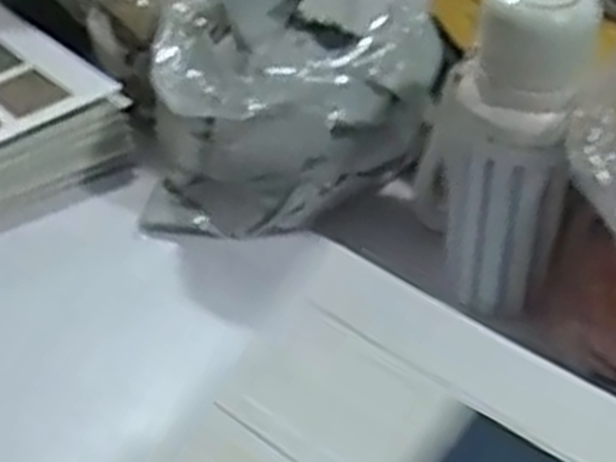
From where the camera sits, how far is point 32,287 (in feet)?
2.532

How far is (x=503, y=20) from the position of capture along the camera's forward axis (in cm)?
62.6

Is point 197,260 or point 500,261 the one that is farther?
point 197,260

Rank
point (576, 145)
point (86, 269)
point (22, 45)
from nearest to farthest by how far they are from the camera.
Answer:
point (576, 145), point (86, 269), point (22, 45)

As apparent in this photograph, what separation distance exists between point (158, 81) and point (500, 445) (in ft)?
1.445

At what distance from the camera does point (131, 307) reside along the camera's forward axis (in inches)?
30.25

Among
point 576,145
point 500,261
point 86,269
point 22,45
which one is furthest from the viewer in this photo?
point 22,45

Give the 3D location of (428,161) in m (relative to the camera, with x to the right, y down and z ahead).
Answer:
(0.085, -0.049, 0.767)

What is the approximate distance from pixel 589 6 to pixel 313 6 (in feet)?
0.731

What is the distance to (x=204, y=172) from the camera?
77.8 cm

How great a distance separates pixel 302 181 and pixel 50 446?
0.246m

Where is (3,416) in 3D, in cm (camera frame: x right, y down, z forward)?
(-20.1, 12.2, 72.1)

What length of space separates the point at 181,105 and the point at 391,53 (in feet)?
0.489

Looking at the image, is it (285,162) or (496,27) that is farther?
(285,162)

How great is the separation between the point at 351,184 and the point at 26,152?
0.248m

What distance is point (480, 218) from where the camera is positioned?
69.6 centimetres

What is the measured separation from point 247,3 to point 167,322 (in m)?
0.261

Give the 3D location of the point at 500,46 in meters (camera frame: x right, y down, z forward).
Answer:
(0.111, -0.106, 0.628)

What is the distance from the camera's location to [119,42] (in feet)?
2.941

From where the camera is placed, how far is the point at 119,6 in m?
0.885

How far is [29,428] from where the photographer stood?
72.3 cm

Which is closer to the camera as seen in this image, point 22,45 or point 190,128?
point 190,128

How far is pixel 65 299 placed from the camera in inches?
30.17
